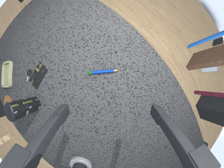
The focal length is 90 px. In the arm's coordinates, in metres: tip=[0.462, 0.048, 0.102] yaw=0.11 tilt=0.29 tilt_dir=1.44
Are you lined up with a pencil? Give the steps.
Pencil: pixel (102, 71)
Spot straight below the gripper: (106, 94)
Offset right in the picture ≈ -0.011 m
Offset up in the picture ≈ 0.067 m
Picture right, in the arm's axes = (cos(yaw), sin(yaw)) = (cos(0.11), sin(0.11)) = (0.994, 0.110)
Picture up, in the arm's axes = (-sin(yaw), cos(yaw)) = (-0.110, 0.994)
Move = offset right × picture right + offset up × picture up = -0.011 × (0.994, 0.110) + 0.067 × (-0.110, 0.994) = (-0.018, 0.065) m
Goal = tip + move = (0.462, 0.048) + (-0.018, 0.065) = (0.444, 0.113) m
Length of the move = √((-0.018)² + 0.065²) = 0.067 m
Lined up (within 0.02 m)? 0.067 ≥ 0.02, so no
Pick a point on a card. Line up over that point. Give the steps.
Card: pixel (38, 75)
Spot straight below the gripper: (106, 94)
Offset right in the picture ≈ -0.239 m
Offset up in the picture ≈ 0.059 m
Picture right, in the arm's axes = (cos(yaw), sin(yaw)) = (cos(0.11), sin(0.11)) = (0.994, 0.110)
Picture up, in the arm's axes = (-sin(yaw), cos(yaw)) = (-0.110, 0.994)
Move = offset right × picture right + offset up × picture up = -0.239 × (0.994, 0.110) + 0.059 × (-0.110, 0.994) = (-0.244, 0.032) m
Goal = tip + move = (0.462, 0.048) + (-0.244, 0.032) = (0.218, 0.080) m
Length of the move = √((-0.244)² + 0.032²) = 0.246 m
Lined up already (within 0.02 m)? 0.246 ≥ 0.02, so no
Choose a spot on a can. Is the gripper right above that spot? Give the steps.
Can: pixel (21, 108)
Spot straight below the gripper: (106, 94)
Offset right in the picture ≈ -0.230 m
Offset up in the picture ≈ -0.033 m
Picture right, in the arm's axes = (cos(yaw), sin(yaw)) = (cos(0.11), sin(0.11)) = (0.994, 0.110)
Picture up, in the arm's axes = (-sin(yaw), cos(yaw)) = (-0.110, 0.994)
Move = offset right × picture right + offset up × picture up = -0.230 × (0.994, 0.110) + (-0.033) × (-0.110, 0.994) = (-0.225, -0.058) m
Goal = tip + move = (0.462, 0.048) + (-0.225, -0.058) = (0.237, -0.010) m
Length of the move = √((-0.225)² + (-0.058)²) = 0.232 m
Lined up (within 0.02 m)? 0.232 ≥ 0.02, so no
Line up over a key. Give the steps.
Key: pixel (29, 73)
Spot straight below the gripper: (106, 94)
Offset right in the picture ≈ -0.287 m
Offset up in the picture ≈ 0.066 m
Picture right, in the arm's axes = (cos(yaw), sin(yaw)) = (cos(0.11), sin(0.11)) = (0.994, 0.110)
Picture up, in the arm's axes = (-sin(yaw), cos(yaw)) = (-0.110, 0.994)
Move = offset right × picture right + offset up × picture up = -0.287 × (0.994, 0.110) + 0.066 × (-0.110, 0.994) = (-0.293, 0.034) m
Goal = tip + move = (0.462, 0.048) + (-0.293, 0.034) = (0.169, 0.082) m
Length of the move = √((-0.293)² + 0.034²) = 0.295 m
Lined up already (within 0.02 m)? 0.295 ≥ 0.02, so no
